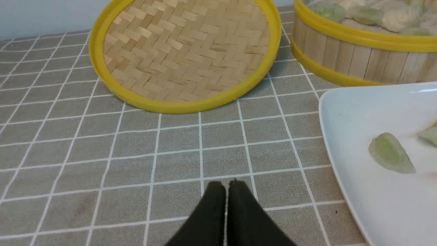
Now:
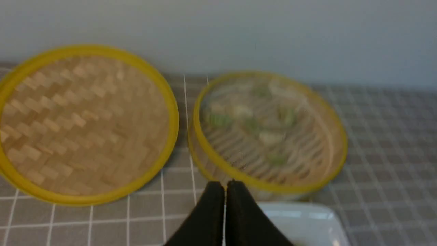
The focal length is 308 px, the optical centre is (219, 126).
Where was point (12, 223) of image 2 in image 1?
[120, 130]
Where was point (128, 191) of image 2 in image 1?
[236, 95]
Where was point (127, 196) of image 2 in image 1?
[236, 101]
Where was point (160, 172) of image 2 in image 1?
[268, 79]
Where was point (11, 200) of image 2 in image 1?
[119, 114]
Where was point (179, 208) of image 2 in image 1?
[299, 107]
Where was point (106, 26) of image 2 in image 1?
out of view
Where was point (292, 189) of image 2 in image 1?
out of view
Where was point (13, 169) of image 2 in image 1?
[117, 85]
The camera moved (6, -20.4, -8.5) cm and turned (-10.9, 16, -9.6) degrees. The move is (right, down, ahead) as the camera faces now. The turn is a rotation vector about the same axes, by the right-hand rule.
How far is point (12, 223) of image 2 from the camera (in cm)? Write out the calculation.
Match in image 1: (120, 130)
Lens distortion: small
With the camera's turn undone = (120, 130) rotated by (10.9, -16, 9.6) degrees = (15, 39)
Disparity in y = 39 - 223 = -184 px
Pixels from centre = 39 - 126 = -87 px
Depth = (focal length · move down - pixels from centre · move ahead) / disparity = (308 · (-20.4) - (-87) · (-8.5)) / (-184) = (-6283.2 - 739.5) / (-184) = -7022.7 / (-184) = 38.2 cm
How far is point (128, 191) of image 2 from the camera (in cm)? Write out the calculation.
Match in image 1: (236, 95)
Lens distortion: small
With the camera's turn undone = (236, 95) rotated by (10.9, -16, 9.6) degrees = (158, 28)
Disparity in y = 28 - 191 = -163 px
Pixels from centre = 28 - 126 = -98 px
Depth = (focal length · move down - pixels from centre · move ahead) / disparity = (308 · (-20.4) - (-98) · (-8.5)) / (-163) = (-6283.2 - 833) / (-163) = -7116.2 / (-163) = 43.7 cm
